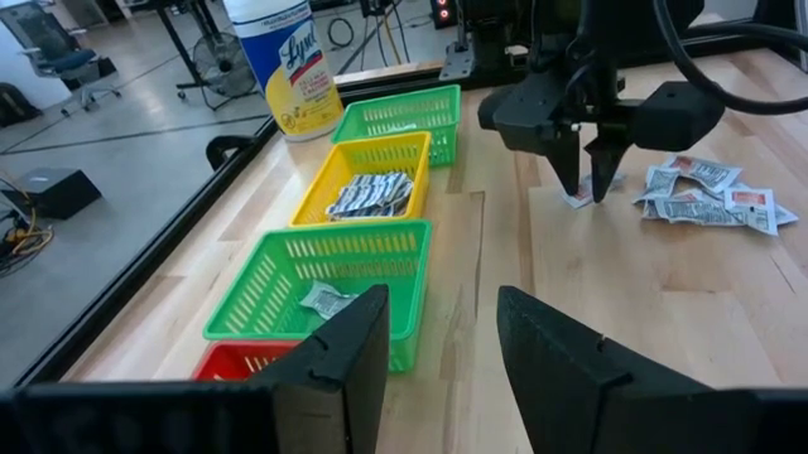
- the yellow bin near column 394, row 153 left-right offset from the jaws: 1.1 inches to the left
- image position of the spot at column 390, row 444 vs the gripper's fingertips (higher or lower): lower
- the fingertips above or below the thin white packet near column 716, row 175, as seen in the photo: below
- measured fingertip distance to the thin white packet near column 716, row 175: 14.9 inches
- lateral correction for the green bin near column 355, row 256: left
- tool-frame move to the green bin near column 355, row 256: 2.2 inches to the left, then 3.4 inches down, then 9.1 inches forward
